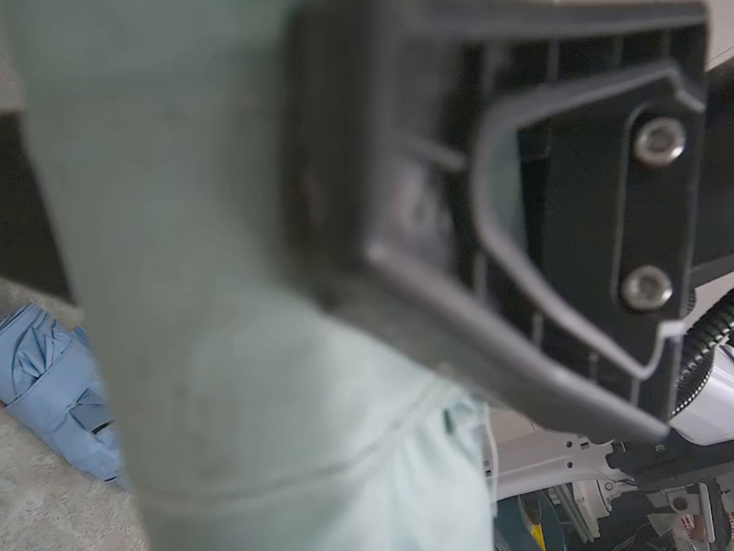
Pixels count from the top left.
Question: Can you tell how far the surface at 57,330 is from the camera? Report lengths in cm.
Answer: Approx. 35.6 cm

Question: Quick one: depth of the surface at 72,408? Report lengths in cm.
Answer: Approx. 34.2 cm

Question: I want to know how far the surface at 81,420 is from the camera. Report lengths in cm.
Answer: Approx. 34.3 cm

